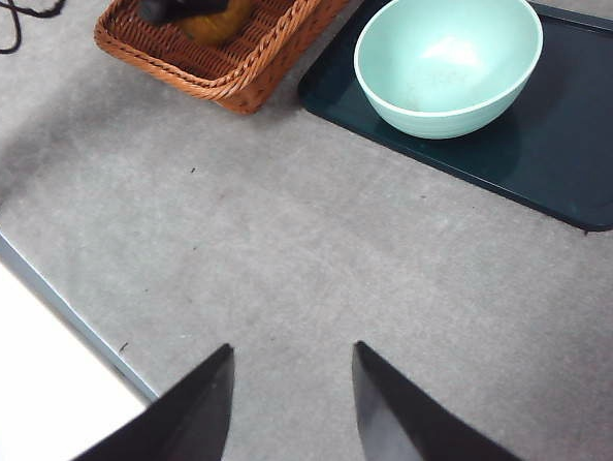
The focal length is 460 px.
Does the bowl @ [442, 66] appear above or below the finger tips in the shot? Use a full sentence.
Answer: In the shot, the bowl @ [442, 66] is above the finger tips.
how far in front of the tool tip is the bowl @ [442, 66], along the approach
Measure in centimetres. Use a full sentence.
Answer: The forward distance from the fingertips along the approach axis to the bowl @ [442, 66] is 28.9 cm.
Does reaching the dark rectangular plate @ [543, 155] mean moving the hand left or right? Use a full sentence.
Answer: Relative to the end effector, the dark rectangular plate @ [543, 155] falls on the right.
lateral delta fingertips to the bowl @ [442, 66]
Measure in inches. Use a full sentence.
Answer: With respect to the gripper tips, the lateral displacement of the bowl @ [442, 66] is 4.7 in right.
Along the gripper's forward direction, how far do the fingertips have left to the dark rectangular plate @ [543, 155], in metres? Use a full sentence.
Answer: Measured along the approach axis, the fingertips are short of the dark rectangular plate @ [543, 155] by 0.217 m.
